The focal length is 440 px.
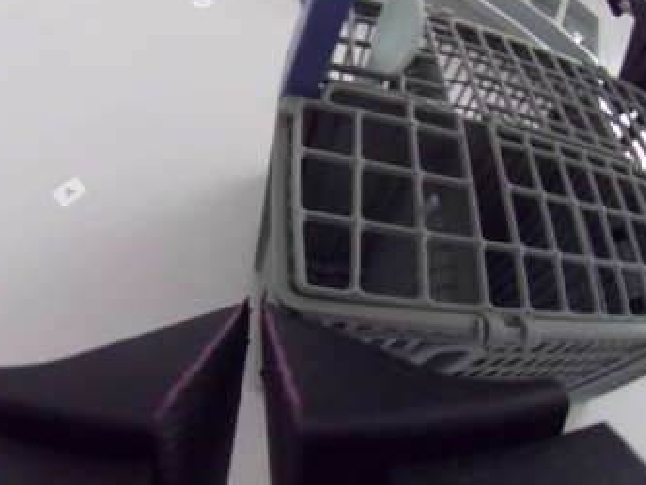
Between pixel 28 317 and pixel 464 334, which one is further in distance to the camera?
pixel 28 317

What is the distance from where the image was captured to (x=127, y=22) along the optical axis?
0.317 metres

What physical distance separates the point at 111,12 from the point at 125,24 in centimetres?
2.7

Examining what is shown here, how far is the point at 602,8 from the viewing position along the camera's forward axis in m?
0.637

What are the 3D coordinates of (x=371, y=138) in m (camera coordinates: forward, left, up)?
(0.128, -0.015, 0.031)

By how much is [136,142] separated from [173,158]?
0.092 feet

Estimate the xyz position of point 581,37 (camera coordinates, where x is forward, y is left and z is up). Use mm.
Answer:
(490, -371, 269)

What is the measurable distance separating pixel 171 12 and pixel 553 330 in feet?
1.232

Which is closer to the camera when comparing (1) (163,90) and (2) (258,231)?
(2) (258,231)

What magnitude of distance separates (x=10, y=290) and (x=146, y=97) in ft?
0.525

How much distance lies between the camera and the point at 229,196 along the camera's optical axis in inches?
9.75

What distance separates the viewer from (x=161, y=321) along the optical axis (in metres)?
0.202

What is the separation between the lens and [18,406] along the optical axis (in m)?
0.034

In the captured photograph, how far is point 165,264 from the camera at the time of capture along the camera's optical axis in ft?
0.716

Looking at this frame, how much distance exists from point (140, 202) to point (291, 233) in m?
0.161

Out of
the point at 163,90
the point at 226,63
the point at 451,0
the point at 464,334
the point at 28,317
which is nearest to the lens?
the point at 464,334

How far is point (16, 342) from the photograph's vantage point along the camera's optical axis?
0.176 metres

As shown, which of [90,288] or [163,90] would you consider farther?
[163,90]

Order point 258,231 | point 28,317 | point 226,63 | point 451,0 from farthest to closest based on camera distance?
point 451,0 → point 226,63 → point 258,231 → point 28,317

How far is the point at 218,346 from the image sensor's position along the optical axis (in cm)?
7.7

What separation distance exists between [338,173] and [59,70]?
27.9 cm

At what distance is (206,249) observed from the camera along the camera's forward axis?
8.98 inches

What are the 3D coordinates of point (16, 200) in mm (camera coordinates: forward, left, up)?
(214, 180, 21)
